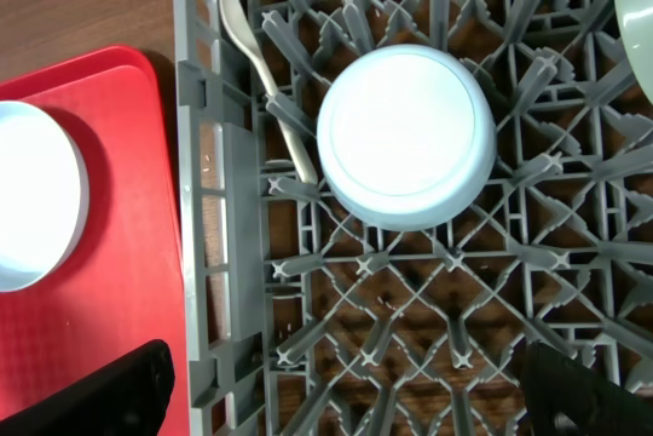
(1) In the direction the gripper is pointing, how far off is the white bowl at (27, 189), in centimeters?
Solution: 29.1 centimetres
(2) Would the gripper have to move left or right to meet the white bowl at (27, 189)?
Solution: left
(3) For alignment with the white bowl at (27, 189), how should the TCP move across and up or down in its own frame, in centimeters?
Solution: left 32.3 centimetres, then down 6.6 centimetres
